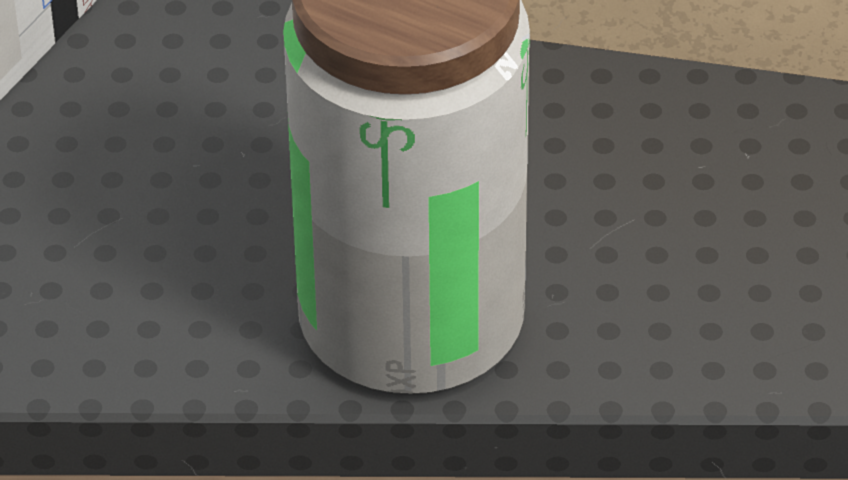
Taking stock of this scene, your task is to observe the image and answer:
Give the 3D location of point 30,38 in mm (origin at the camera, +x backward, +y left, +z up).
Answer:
(-1202, 129, 66)

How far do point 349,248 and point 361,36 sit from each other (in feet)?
0.260

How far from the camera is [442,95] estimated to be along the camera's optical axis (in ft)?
3.351

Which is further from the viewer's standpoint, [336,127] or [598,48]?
[598,48]

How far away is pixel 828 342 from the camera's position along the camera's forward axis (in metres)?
1.129

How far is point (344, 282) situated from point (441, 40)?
0.099 metres

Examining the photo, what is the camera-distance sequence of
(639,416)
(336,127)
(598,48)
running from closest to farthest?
1. (336,127)
2. (639,416)
3. (598,48)

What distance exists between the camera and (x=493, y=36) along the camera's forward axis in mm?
1017

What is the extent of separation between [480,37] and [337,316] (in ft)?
0.393

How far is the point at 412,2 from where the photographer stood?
1.023 meters

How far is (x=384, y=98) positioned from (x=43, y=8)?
217 mm

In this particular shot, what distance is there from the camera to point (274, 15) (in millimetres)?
1228

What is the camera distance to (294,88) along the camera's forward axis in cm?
104.1

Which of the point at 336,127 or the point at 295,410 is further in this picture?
the point at 295,410

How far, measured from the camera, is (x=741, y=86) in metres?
1.203

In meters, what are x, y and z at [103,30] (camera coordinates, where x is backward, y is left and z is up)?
(-1.224, 0.107, 0.070)

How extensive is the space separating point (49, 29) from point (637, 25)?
19.4cm

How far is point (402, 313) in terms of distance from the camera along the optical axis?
1082mm

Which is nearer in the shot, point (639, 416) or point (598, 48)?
point (639, 416)

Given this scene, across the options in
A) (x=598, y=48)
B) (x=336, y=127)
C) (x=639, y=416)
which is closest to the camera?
(x=336, y=127)

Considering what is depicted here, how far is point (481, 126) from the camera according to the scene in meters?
1.033

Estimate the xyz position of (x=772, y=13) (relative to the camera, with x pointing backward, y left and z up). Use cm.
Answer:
(-118.9, -11.3, 7.3)

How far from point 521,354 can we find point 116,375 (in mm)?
124
